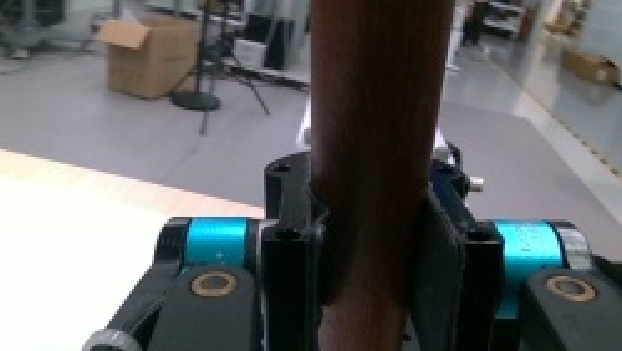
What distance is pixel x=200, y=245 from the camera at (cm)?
8.3 centimeters.
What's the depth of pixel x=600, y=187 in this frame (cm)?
287.0 centimeters.
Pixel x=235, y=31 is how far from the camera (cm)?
357.3 centimeters.
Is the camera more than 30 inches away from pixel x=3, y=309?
No.
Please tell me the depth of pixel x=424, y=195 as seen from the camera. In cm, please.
8.6 centimeters.
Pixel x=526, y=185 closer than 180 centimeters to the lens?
No.
